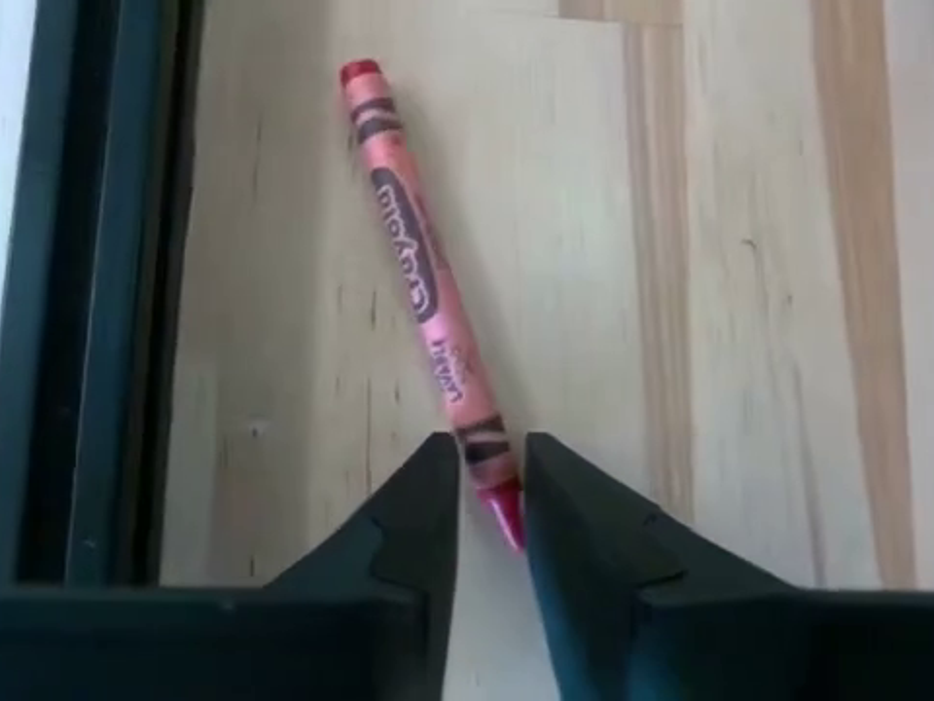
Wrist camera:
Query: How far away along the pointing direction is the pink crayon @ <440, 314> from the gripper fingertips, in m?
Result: 0.005 metres
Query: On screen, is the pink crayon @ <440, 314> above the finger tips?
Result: yes
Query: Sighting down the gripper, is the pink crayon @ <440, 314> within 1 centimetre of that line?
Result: no
